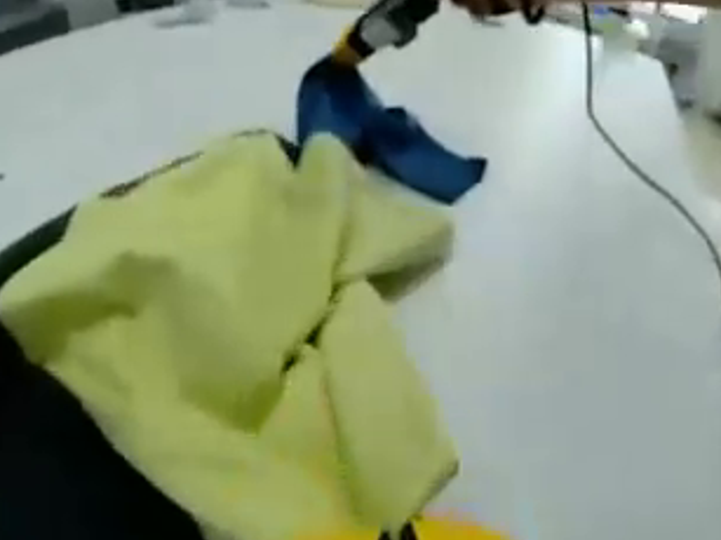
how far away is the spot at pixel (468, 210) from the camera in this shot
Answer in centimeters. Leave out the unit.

38.0

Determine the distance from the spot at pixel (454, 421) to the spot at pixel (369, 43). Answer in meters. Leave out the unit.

0.307

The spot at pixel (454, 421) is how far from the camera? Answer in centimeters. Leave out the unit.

22.2

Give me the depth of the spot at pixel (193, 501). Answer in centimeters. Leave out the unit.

16.1

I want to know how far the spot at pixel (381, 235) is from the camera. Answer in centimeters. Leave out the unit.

28.1

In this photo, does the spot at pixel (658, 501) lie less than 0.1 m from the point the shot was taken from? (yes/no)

no

